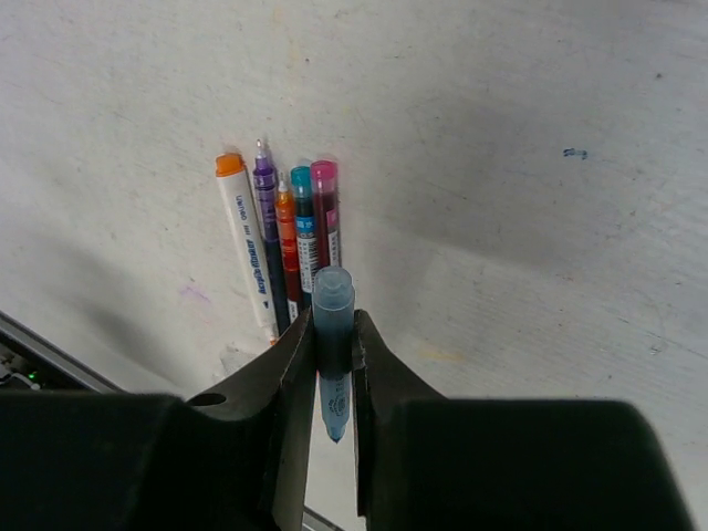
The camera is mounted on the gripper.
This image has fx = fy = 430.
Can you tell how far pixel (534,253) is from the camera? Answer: 6.1 inches or so.
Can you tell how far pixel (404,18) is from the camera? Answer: 5.3 inches or so.
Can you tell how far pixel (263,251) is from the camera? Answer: 8.6 inches or so.
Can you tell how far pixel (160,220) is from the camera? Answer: 9.8 inches or so.
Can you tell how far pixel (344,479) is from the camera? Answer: 12.1 inches or so.
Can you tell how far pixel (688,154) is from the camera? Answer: 4.7 inches or so.
